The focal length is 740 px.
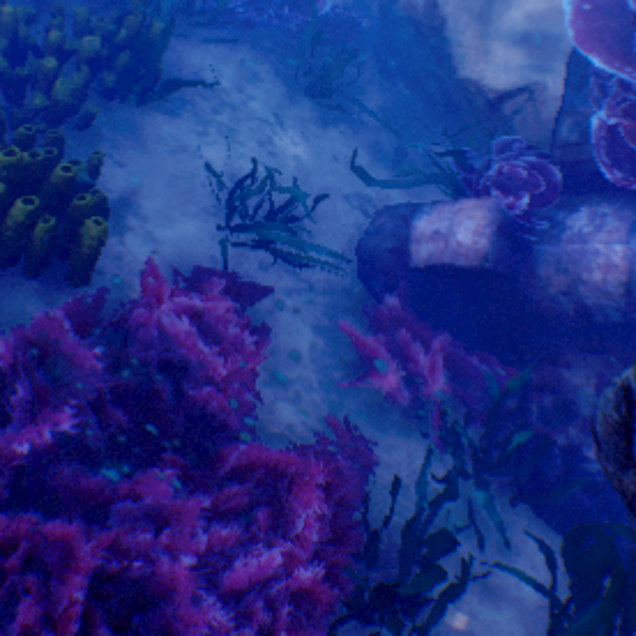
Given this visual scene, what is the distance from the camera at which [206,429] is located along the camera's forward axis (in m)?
4.90

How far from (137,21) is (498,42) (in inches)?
139

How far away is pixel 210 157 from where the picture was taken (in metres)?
6.92

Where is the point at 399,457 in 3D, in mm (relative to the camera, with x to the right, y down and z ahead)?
(590, 943, 5772)

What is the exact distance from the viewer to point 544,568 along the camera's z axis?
5330mm

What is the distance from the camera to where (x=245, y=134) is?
738cm

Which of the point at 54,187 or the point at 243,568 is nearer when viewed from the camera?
the point at 243,568

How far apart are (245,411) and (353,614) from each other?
1.31 m

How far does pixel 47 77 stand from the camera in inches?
241

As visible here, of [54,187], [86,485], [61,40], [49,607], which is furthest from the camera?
[61,40]

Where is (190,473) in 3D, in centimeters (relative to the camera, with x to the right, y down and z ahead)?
(-74, 83, 452)

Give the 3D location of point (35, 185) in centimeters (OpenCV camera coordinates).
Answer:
(-206, -98, 525)

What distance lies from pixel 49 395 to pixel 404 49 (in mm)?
6498

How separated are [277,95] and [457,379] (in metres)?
3.72

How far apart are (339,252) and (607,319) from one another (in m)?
2.24

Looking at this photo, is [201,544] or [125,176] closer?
[201,544]

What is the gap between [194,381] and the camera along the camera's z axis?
194 inches

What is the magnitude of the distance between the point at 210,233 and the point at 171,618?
3.40 meters

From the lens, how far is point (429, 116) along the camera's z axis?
921 cm

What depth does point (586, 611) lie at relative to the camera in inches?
166

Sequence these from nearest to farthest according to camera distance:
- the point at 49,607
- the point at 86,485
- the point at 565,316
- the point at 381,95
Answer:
the point at 49,607 < the point at 86,485 < the point at 565,316 < the point at 381,95

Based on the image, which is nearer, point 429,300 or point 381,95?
point 429,300

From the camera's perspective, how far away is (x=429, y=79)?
8.60 metres
